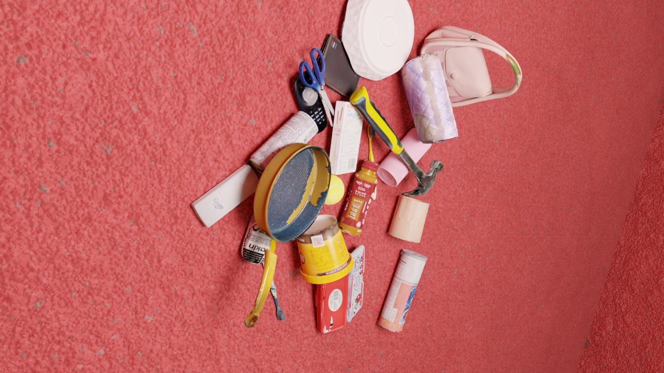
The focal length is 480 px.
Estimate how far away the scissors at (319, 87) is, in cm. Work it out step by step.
Edge pixels: (315, 48), (329, 125)
True span across the line of sight ≈ 15.8 cm
Span in pixels = √((329 - 315)² + (125 - 48)²) = 78 px
Distance from the camera = focal length × true span / span in pixels = 480 × 15.8 / 78 = 97.2 cm
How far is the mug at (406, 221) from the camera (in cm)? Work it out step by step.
Edge pixels: (414, 198), (402, 240)
True span across the line of sight ≈ 11.3 cm
Span in pixels = √((414 - 402)² + (240 - 198)²) = 44 px
Distance from the camera = focal length × true span / span in pixels = 480 × 11.3 / 44 = 123.3 cm
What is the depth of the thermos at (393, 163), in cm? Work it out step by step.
Edge pixels: (419, 139), (382, 181)
True span across the line of sight ≈ 13.8 cm
Span in pixels = √((419 - 382)² + (181 - 139)²) = 56 px
Distance from the camera = focal length × true span / span in pixels = 480 × 13.8 / 56 = 118.3 cm
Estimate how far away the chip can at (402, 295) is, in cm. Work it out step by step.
Edge pixels: (415, 252), (387, 329)
True span across the line of sight ≈ 22.4 cm
Span in pixels = √((415 - 387)² + (329 - 252)²) = 82 px
Distance from the camera = focal length × true span / span in pixels = 480 × 22.4 / 82 = 131.1 cm
